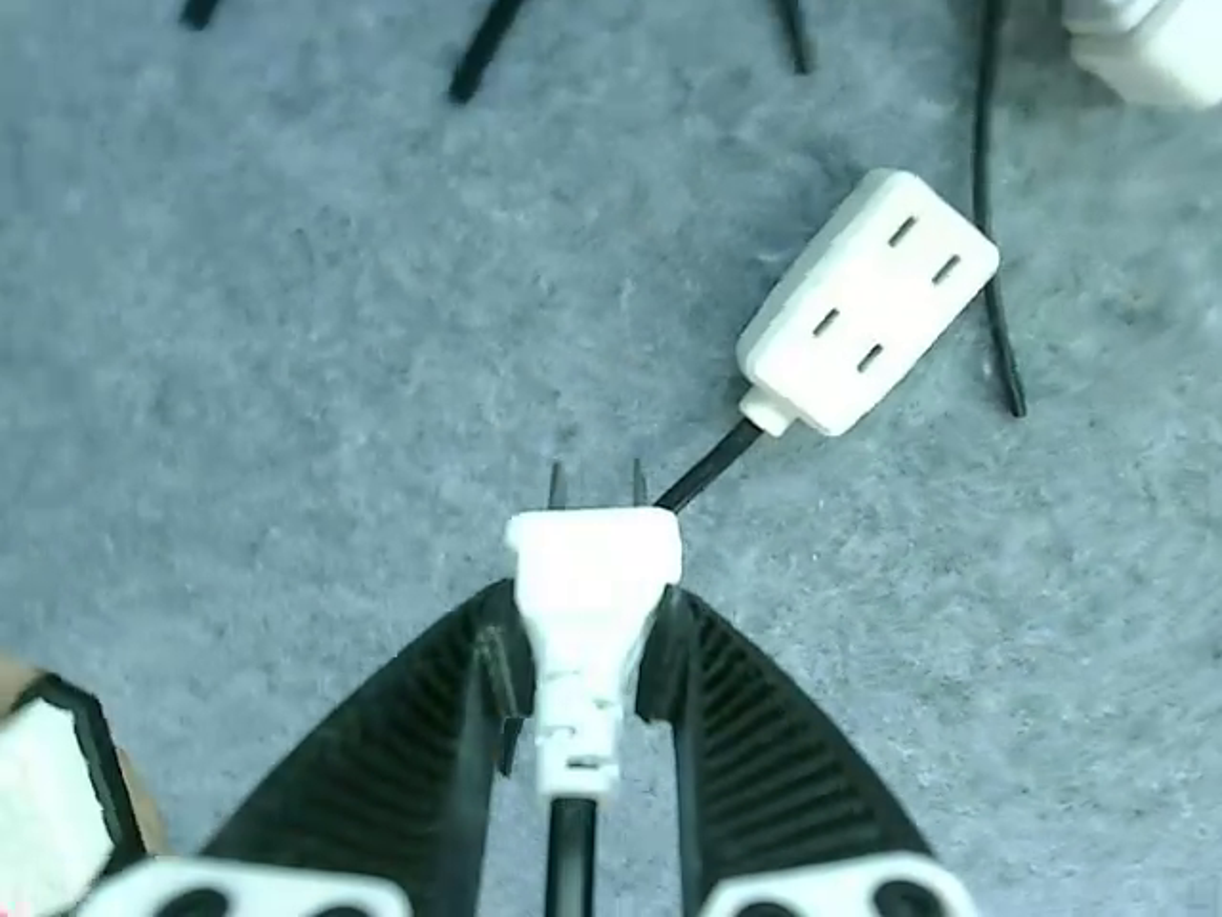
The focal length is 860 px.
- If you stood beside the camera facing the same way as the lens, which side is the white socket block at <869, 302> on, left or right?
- right
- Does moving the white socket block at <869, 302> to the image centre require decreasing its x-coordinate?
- yes
